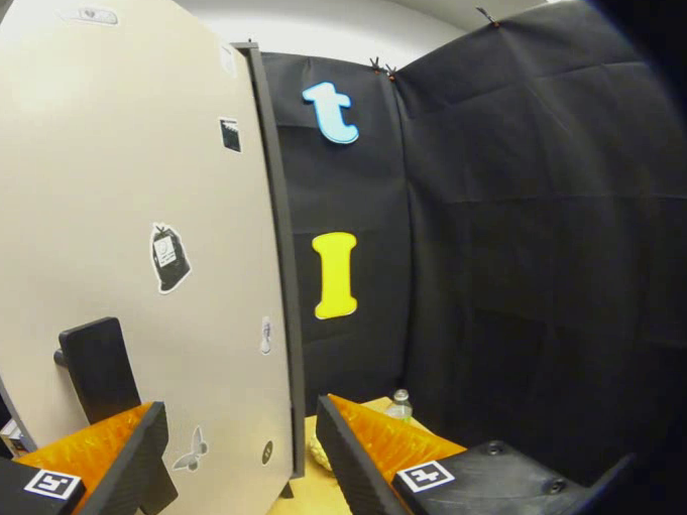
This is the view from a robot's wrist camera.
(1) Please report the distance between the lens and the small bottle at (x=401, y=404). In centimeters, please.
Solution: Approximately 69.3 centimeters
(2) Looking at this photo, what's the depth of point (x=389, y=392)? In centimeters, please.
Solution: Approximately 131.4 centimeters
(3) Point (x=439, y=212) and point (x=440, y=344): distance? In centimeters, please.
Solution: Approximately 57.2 centimeters
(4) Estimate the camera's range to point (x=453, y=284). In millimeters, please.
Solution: Approximately 1190 millimeters
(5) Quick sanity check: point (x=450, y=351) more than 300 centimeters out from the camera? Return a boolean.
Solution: False
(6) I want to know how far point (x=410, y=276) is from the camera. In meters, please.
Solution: Approximately 1.306 meters
